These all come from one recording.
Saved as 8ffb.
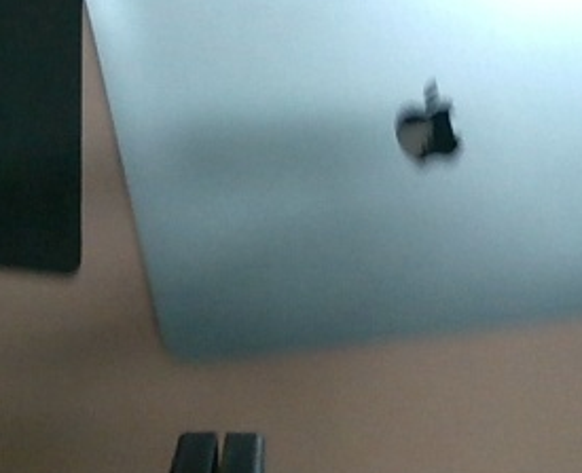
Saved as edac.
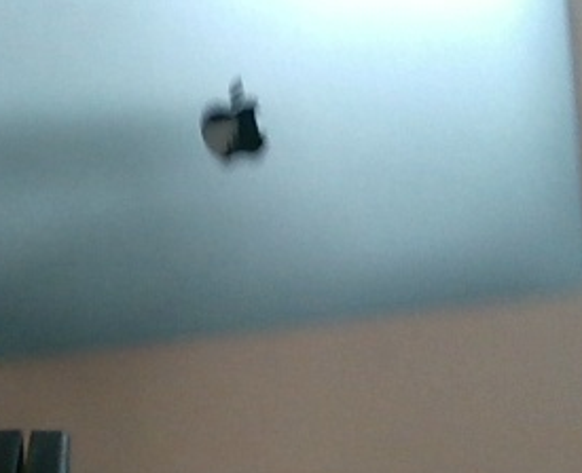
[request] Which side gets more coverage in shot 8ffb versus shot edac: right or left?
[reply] Left
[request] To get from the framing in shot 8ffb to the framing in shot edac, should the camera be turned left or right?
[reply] Right
